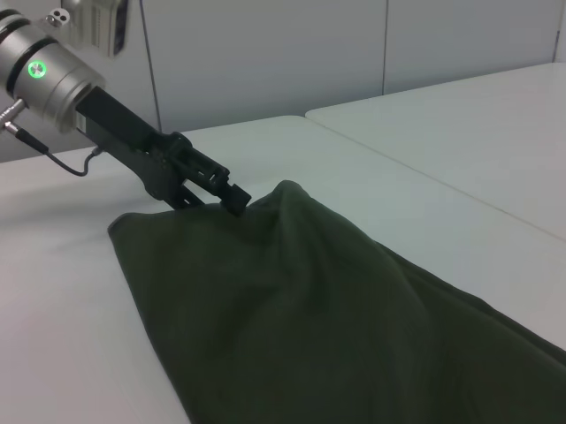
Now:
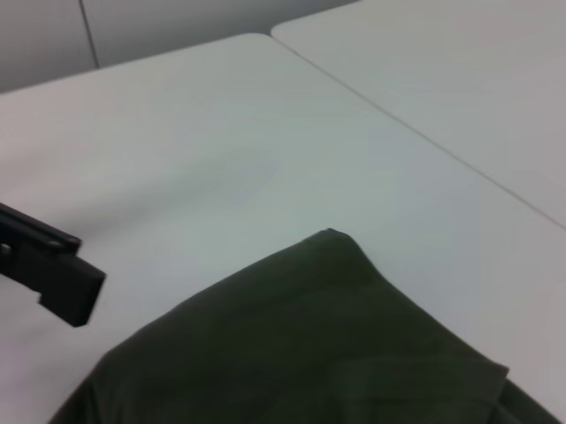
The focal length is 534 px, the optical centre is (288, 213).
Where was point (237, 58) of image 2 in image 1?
[278, 130]
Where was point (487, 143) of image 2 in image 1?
[487, 183]
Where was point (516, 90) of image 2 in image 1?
[515, 151]
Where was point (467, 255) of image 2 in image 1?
[463, 249]
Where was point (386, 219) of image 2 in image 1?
[395, 226]
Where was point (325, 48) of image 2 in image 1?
[352, 125]
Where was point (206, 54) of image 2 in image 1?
[252, 128]
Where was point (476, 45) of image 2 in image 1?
[481, 124]
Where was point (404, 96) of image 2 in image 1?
[417, 154]
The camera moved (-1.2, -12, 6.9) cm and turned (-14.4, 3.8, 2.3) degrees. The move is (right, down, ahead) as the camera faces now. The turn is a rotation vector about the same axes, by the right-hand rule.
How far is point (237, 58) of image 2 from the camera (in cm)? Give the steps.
In image 1: (278, 130)
Lens distortion: small
Without the rotation = (278, 130) rotated by (14.4, -3.8, -2.3) degrees = (234, -16)
Disparity in y = -16 - 58 = -74 px
Pixels from centre = -16 - 213 = -229 px
Depth = (focal length * move down - pixels from centre * move ahead) / disparity = (534 * (-12) - (-229) * 6.9) / (-74) = (-6408 - (-1580.1)) / (-74) = -4827.9 / (-74) = 65.2 cm
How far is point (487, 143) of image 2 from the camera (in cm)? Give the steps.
In image 1: (487, 183)
Lens distortion: small
Without the rotation = (487, 183) rotated by (14.4, -3.8, -2.3) degrees = (452, 38)
Disparity in y = 38 - 143 = -105 px
Pixels from centre = 38 - 213 = -175 px
Depth = (focal length * move down - pixels from centre * move ahead) / disparity = (534 * (-12) - (-175) * 6.9) / (-105) = (-6408 - (-1207.5)) / (-105) = -5200.5 / (-105) = 49.5 cm
